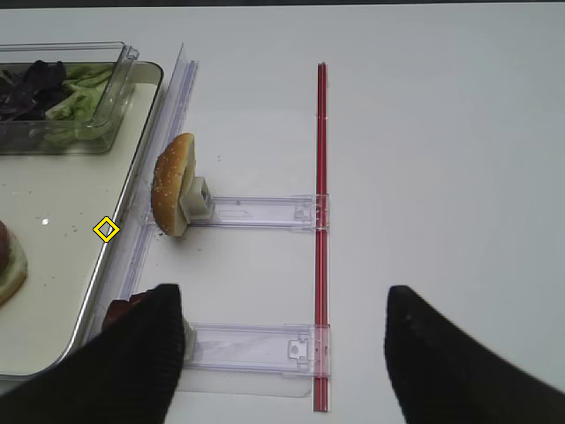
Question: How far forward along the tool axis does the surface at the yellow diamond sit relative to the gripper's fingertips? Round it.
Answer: ~27 centimetres

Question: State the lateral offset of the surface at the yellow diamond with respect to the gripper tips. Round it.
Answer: left by 17 centimetres

